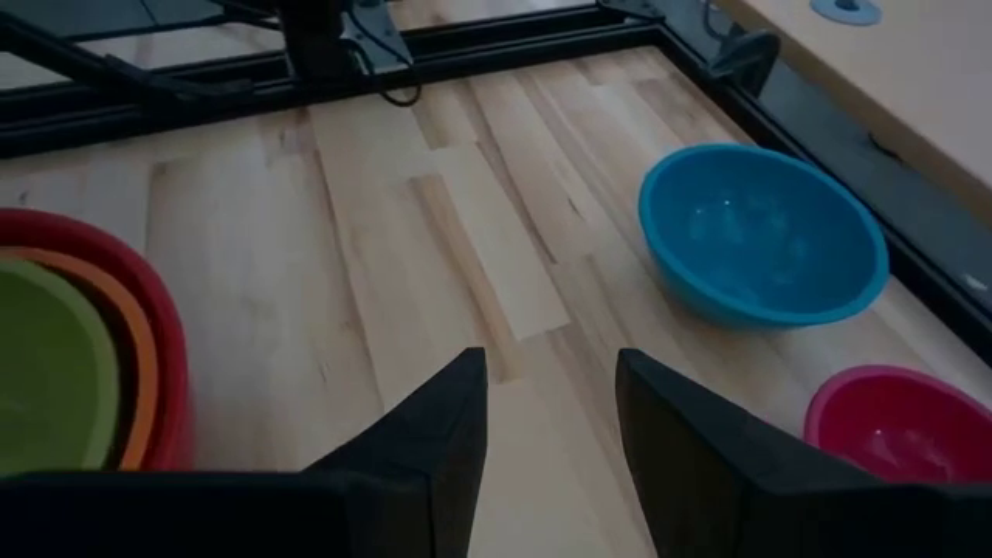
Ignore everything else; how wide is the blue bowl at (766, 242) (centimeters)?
15.1 cm
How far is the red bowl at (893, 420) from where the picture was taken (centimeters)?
28.4 cm
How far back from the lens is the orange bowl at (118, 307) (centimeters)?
21.9 cm
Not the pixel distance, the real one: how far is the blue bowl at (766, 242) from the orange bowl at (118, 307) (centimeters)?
39.3 cm
